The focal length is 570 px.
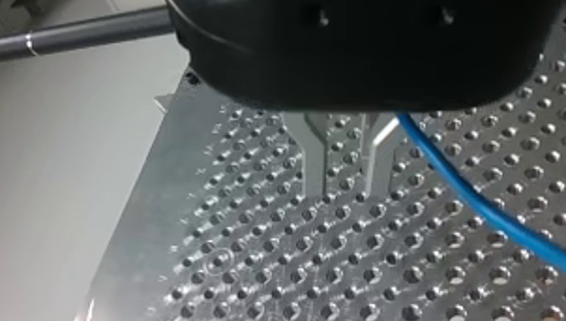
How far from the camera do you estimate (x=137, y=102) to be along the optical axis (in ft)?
5.501

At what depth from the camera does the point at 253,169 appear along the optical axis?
14.33 inches

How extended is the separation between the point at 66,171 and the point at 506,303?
4.875ft

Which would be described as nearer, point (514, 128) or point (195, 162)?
point (514, 128)

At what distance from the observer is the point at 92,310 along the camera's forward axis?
0.332 m

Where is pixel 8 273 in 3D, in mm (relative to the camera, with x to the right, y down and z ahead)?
(-654, 268, 1384)

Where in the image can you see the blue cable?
[536, 248]

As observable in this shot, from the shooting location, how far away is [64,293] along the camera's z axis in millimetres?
1279

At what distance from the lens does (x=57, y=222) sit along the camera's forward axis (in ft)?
4.742

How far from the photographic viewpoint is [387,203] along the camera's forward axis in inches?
12.30

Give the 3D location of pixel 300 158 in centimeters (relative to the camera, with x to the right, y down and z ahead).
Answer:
(1.1, -0.1, 35.8)

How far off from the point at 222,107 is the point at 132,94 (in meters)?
1.364

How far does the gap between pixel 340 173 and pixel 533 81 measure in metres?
0.127

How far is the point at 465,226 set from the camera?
0.287 meters

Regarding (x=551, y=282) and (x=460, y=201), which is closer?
(x=551, y=282)

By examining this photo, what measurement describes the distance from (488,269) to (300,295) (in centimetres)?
9.3

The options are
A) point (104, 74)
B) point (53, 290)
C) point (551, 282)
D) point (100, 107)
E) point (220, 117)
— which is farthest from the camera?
point (104, 74)

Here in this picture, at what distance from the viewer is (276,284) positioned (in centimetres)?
30.2
